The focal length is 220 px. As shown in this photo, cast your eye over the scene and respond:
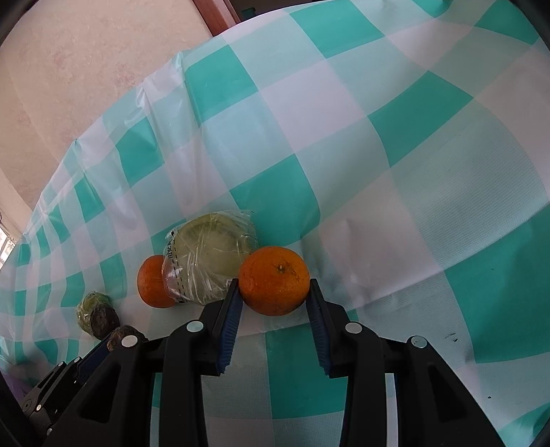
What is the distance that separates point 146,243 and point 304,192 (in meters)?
0.17

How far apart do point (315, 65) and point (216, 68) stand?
77 mm

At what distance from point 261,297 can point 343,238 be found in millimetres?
53

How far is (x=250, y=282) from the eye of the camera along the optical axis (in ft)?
0.34

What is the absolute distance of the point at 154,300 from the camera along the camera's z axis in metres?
0.15

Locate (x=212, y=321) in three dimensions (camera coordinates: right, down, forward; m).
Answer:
(-0.026, 0.041, 0.083)

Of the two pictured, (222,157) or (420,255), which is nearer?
(420,255)

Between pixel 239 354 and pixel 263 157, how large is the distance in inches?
5.29

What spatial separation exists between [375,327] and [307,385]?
0.05 meters

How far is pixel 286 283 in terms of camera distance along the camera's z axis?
0.333 feet

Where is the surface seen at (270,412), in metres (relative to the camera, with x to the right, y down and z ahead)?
(-0.002, 0.104, 0.089)

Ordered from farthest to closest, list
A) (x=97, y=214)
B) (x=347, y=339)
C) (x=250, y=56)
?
(x=97, y=214)
(x=250, y=56)
(x=347, y=339)

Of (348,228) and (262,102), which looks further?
(262,102)

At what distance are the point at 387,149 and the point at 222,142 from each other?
116 mm

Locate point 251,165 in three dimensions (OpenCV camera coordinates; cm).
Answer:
(-1.7, -4.2, 15.7)

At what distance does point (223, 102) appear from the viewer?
0.489 feet

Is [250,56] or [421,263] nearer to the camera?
[421,263]

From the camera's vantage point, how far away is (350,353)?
6.5cm

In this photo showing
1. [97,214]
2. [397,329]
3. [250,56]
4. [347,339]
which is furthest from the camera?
[97,214]

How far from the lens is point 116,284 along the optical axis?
213 millimetres

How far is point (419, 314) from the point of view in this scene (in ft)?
0.28

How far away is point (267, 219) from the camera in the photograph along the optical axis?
6.26 inches

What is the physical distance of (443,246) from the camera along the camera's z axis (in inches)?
2.83
